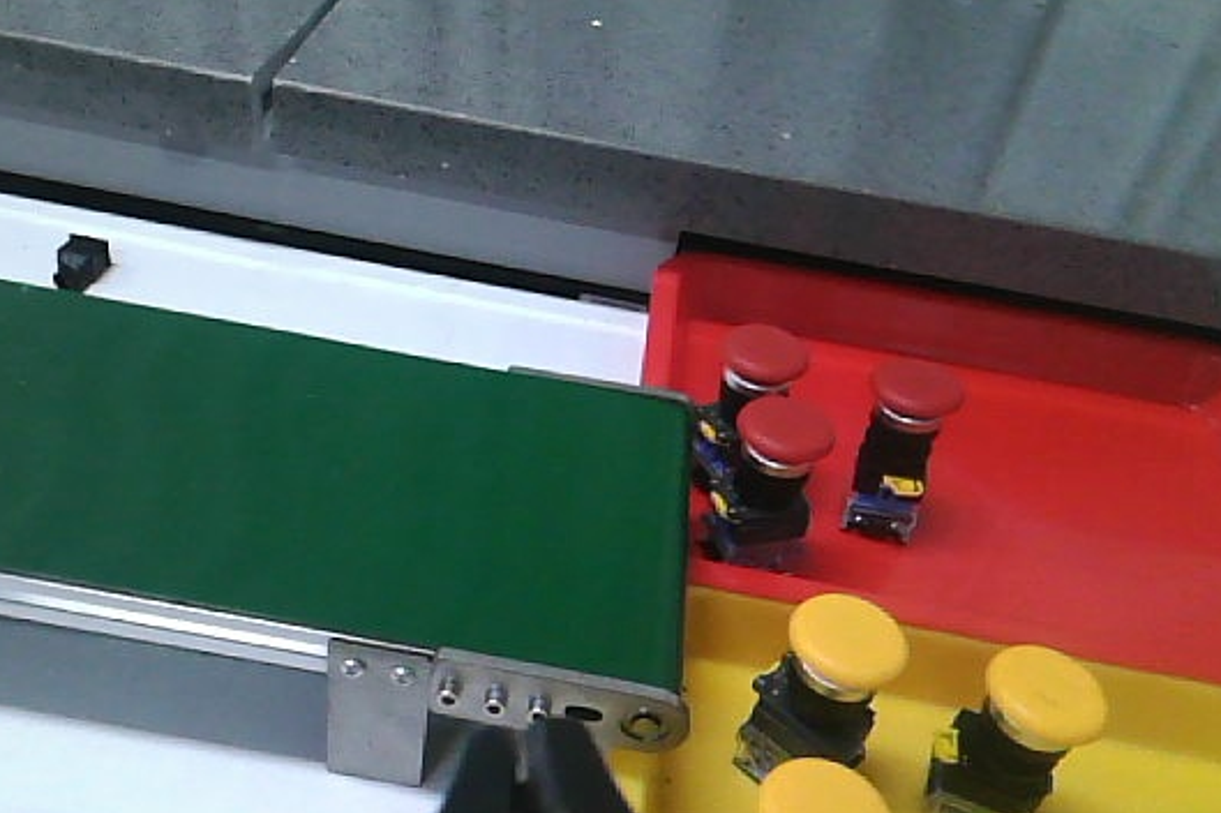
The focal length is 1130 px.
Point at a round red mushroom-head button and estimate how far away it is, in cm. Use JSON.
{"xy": [926, 391], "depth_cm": 46.7}
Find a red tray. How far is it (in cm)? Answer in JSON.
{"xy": [1095, 506], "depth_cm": 54.6}
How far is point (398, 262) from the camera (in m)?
0.642
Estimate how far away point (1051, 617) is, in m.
0.486
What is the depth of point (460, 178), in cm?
59.2
